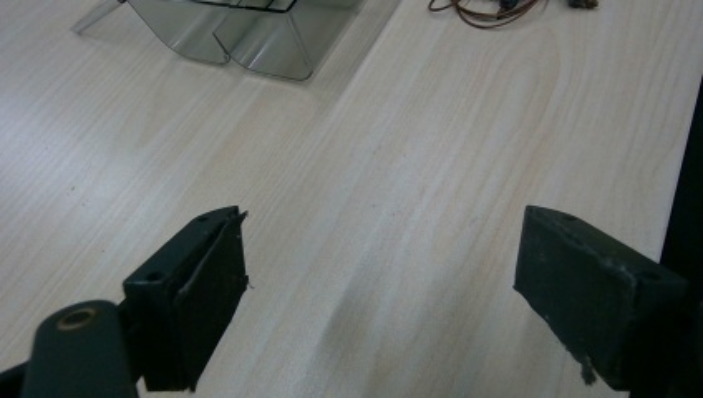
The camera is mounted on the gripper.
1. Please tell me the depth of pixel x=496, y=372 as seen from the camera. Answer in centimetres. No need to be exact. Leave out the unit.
12
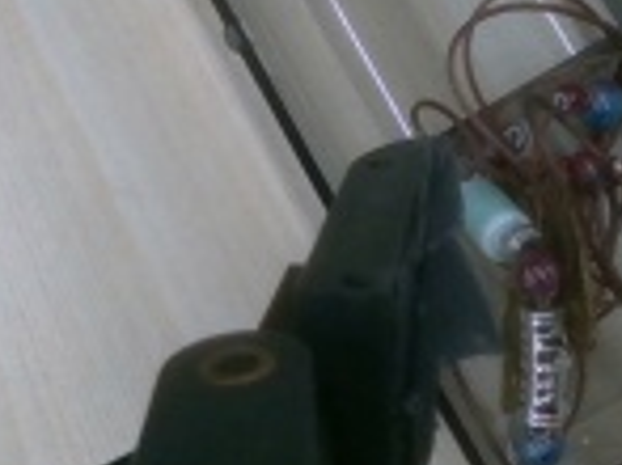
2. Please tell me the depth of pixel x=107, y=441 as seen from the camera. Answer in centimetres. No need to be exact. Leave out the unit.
21
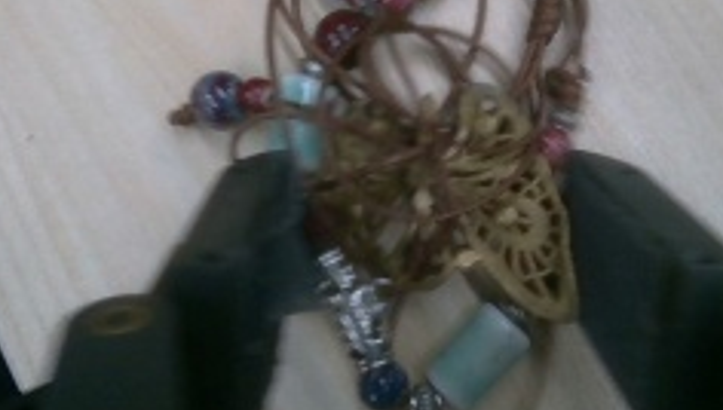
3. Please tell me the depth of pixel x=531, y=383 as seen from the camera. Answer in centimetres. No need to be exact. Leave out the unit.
11
